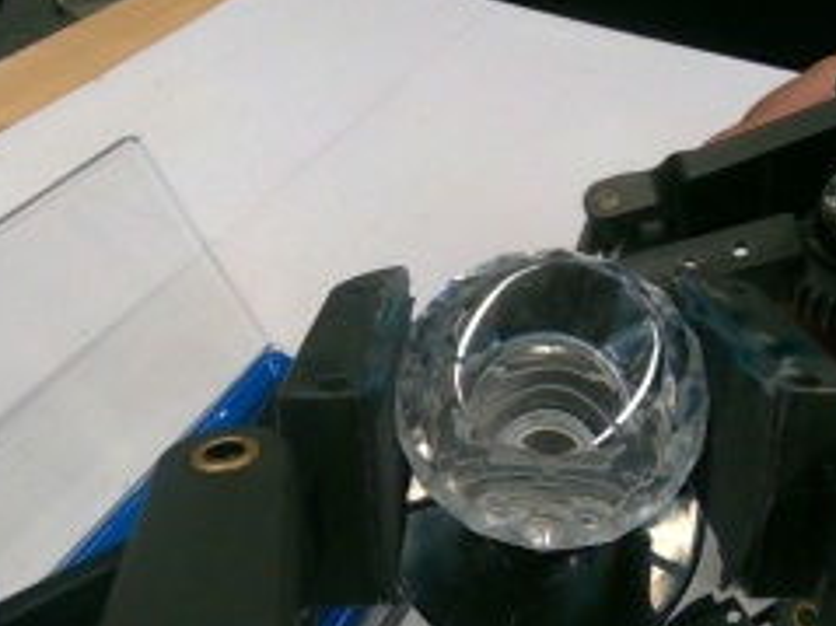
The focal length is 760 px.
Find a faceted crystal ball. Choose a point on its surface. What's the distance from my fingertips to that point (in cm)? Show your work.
Where the fingertips would meet: pixel (534, 349), depth ~ 10.8 cm
Faceted crystal ball: pixel (547, 375), depth ~ 9.6 cm
Forward = object depth - fingertip depth = 9.6 - 10.8 = -1.2 cm
Right of the fingertips ~ 0.1 cm
Down from the fingertips ~ 0.4 cm
Straight-line distance = sqrt(forward**2 + right**2 + down**2) = sqrt((-1.2)**2 + 0.1**2 + 0.4**2) = 1.3 cm
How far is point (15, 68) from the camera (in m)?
0.45
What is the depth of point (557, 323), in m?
0.10
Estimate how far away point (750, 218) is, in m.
0.16
